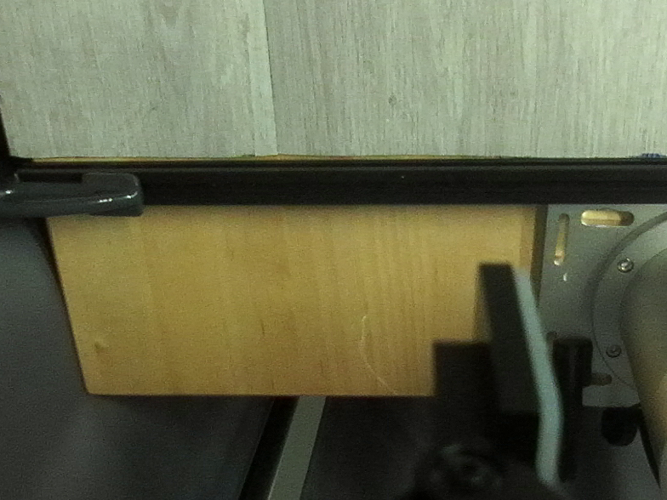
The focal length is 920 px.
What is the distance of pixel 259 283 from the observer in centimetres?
54.4

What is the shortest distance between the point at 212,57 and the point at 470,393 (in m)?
0.397

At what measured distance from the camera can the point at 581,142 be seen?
19.05 inches

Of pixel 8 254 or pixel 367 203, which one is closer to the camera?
pixel 367 203

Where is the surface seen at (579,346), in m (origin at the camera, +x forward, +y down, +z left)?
(0.518, 0.056, -0.143)

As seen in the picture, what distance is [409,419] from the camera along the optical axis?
2.797ft

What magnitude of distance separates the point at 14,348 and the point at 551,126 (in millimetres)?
320

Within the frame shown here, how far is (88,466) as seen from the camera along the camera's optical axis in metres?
0.571

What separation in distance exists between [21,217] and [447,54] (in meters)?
0.242

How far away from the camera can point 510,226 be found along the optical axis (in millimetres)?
507

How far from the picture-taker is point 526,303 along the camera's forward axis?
130 millimetres

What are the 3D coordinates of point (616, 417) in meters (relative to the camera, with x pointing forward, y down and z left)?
(0.546, 0.103, -0.174)

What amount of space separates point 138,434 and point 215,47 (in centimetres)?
28.0

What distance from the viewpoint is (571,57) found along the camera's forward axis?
0.468 metres

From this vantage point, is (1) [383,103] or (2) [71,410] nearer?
(1) [383,103]

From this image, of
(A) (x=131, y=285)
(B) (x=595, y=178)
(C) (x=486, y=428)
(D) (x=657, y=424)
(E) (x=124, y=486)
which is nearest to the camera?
(C) (x=486, y=428)

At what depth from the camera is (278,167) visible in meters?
0.505

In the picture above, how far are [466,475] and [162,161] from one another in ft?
1.431

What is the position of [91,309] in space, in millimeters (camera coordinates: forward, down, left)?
(567, 37, 145)

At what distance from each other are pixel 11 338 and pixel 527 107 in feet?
1.016

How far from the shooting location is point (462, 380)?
0.415ft

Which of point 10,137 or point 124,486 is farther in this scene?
point 124,486

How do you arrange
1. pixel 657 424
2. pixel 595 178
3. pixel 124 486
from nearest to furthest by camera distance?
pixel 657 424 → pixel 595 178 → pixel 124 486
